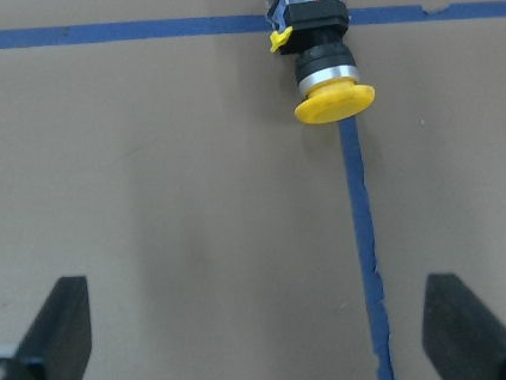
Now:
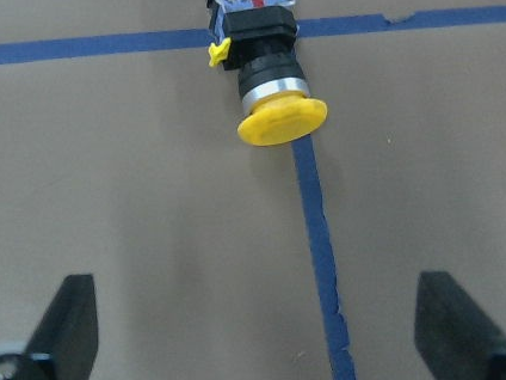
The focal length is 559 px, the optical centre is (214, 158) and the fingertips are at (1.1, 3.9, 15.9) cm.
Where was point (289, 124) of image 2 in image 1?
[341, 107]
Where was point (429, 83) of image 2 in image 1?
[459, 70]
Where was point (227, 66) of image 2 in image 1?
[284, 51]
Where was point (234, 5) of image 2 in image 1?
out of view
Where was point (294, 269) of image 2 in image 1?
[338, 233]
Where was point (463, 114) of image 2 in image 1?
[488, 99]
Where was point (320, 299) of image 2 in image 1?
[360, 259]
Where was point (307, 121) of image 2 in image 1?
[357, 104]
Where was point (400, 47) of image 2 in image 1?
[435, 36]
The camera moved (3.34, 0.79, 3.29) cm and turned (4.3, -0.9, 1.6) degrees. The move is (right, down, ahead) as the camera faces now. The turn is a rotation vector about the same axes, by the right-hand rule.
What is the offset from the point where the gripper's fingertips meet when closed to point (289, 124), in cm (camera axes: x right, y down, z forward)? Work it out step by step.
In image 1: (341, 107)
Lens distortion: small
With the camera's turn undone = (341, 107) rotated by (-4.3, 0.9, -1.6) degrees = (349, 145)
Shift in x = 349 − 289 = 60 px
Pixels from centre = 349 − 214 = 135 px
Depth = (focal length × move right − pixels from centre × move ahead) ÷ shift = (559 × 3.34 − 135 × 3.29) ÷ 60 = (1867.06 − 444.15) ÷ 60 = 1422.91 ÷ 60 = 23.7 cm
Right of the camera = (x − centre x) × depth ÷ focal length = (289 − 214) × 23.7 ÷ 559 = 3.2 cm
Down from the camera = (y − centre y) × depth ÷ focal length = (124 − 158) × 23.7 ÷ 559 = -1.4 cm
From the fingertips = (right, down, depth) − fingertips = (3.2, -1.4, 23.7) − (1.1, 3.9, 15.9) = (2.1, -5.3, 7.8) cm
Between the fingers? no
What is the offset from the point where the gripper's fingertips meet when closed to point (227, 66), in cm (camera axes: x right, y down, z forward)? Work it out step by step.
In image 1: (284, 51)
Lens distortion: small
With the camera's turn undone = (284, 51) rotated by (-4.3, 0.9, -1.6) degrees = (290, 92)
Shift in x = 290 − 227 = 63 px
Pixels from centre = 290 − 214 = 76 px
Depth = (focal length × move right − pixels from centre × move ahead) ÷ shift = (559 × 3.34 − 76 × 3.29) ÷ 63 = (1867.06 − 250.04) ÷ 63 = 1617.02 ÷ 63 = 25.7 cm
Right of the camera = (x − centre x) × depth ÷ focal length = (227 − 214) × 25.7 ÷ 559 = 0.6 cm
Down from the camera = (y − centre y) × depth ÷ focal length = (66 − 158) × 25.7 ÷ 559 = -4.2 cm
From the fingertips = (right, down, depth) − fingertips = (0.6, -4.2, 25.7) − (1.1, 3.9, 15.9) = (-0.5, -8.1, 9.8) cm
Between the fingers? no
